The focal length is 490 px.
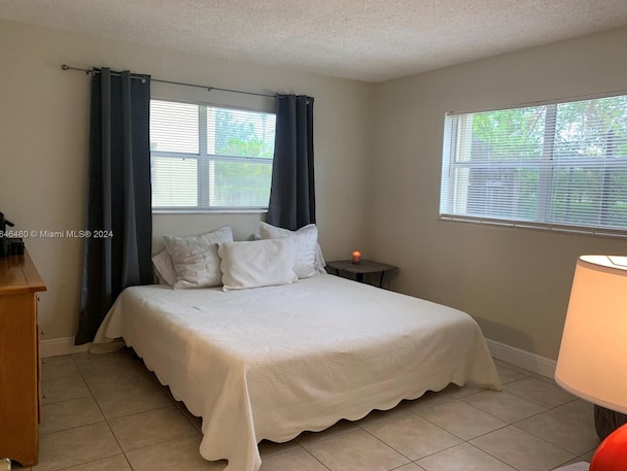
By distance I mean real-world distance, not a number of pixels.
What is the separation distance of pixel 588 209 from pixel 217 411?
8.75 feet

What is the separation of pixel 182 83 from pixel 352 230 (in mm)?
2112

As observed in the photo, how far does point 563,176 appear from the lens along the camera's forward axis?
339cm

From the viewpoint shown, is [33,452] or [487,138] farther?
[487,138]

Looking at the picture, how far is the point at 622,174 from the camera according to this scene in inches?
121

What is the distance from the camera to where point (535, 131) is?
11.6ft

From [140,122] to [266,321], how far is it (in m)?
1.86

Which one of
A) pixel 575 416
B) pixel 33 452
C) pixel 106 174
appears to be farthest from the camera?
pixel 106 174

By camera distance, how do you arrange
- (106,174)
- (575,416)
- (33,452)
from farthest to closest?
1. (106,174)
2. (575,416)
3. (33,452)

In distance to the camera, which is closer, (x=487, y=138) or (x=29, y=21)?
(x=29, y=21)

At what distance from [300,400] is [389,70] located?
3.03 metres

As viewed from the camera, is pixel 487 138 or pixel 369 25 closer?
pixel 369 25

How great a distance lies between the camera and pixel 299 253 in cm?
411

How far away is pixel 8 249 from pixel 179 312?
43.4 inches

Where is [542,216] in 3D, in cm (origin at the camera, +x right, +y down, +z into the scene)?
(163, -13, 352)

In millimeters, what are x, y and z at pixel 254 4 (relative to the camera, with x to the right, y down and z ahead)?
(-335, -1318, 2802)

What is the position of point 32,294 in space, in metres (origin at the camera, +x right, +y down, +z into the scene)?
(-1.26, 0.26, 2.19)

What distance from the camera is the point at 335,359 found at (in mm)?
2531

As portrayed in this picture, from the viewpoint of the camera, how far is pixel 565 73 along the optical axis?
3.32 metres

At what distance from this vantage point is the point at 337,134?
4.72 metres

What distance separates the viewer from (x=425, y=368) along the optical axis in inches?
115

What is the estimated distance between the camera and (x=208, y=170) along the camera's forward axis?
4077 mm

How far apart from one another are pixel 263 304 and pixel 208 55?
2.08 metres
